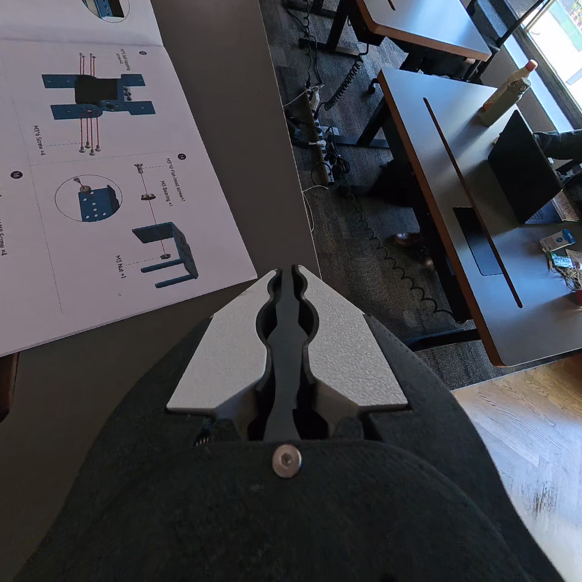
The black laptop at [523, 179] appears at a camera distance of 32.6 inches.
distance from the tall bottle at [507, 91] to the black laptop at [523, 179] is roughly 17.6 inches
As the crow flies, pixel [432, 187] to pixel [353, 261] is 25.2 inches.
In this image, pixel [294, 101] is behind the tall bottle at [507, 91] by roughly 30.8 inches.
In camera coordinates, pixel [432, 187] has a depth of 33.3 inches.
